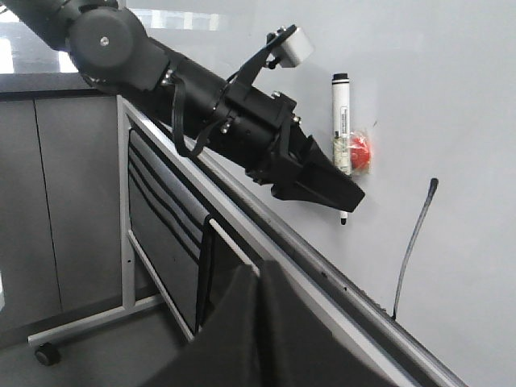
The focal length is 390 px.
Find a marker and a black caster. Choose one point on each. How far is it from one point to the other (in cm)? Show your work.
Marker: at (341, 80), depth ≈ 35.6 cm
Black caster: at (47, 354), depth ≈ 115.3 cm
Offset across the image ≈ 90.6 cm
Depth offset = 115.3 - 35.6 = 79.7 cm
Distance = √(offset across the image² + depth offset²) = √(90.6² + 79.7²) = 120.7 cm
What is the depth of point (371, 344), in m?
0.399
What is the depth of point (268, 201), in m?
0.498
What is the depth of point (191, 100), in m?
0.294
